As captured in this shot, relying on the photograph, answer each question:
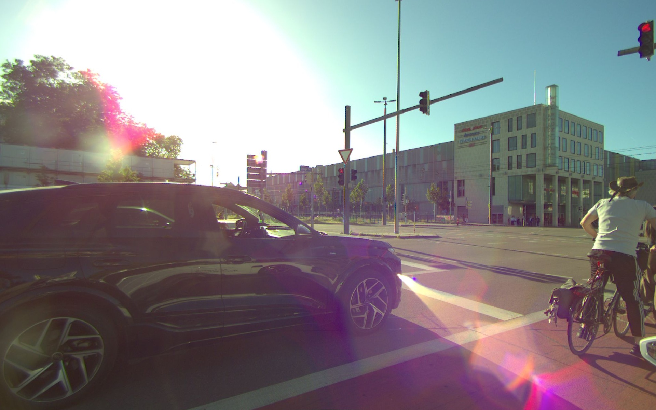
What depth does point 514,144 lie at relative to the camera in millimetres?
63338

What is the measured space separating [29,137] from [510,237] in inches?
2238

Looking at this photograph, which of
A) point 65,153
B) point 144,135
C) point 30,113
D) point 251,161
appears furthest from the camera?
point 144,135

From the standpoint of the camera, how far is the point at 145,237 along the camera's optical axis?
9.20 ft

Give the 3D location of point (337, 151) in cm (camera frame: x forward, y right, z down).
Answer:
(1622, 34, -260)

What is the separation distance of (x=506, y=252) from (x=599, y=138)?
274ft

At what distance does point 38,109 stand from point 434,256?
59107 mm

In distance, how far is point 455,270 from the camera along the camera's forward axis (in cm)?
796

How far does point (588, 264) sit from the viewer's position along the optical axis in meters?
3.83

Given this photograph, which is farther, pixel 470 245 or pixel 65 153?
pixel 65 153

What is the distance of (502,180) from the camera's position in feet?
214

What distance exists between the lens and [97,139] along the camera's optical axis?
2007 inches

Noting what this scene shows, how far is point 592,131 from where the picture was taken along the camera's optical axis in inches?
2860

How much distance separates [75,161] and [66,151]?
56.6 inches

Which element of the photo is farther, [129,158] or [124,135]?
[124,135]

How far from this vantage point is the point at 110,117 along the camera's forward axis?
4787cm

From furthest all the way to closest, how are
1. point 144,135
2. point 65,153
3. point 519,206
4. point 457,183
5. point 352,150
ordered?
point 457,183, point 519,206, point 144,135, point 65,153, point 352,150

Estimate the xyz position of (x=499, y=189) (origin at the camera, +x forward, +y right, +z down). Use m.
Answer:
(65.68, 32.97, -3.30)

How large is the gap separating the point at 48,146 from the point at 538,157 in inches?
2874

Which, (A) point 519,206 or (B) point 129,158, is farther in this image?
(A) point 519,206

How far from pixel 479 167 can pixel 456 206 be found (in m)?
9.32

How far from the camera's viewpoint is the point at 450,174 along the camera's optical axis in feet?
245

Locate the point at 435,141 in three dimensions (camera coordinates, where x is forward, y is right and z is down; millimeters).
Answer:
(78029, 24454, -14723)
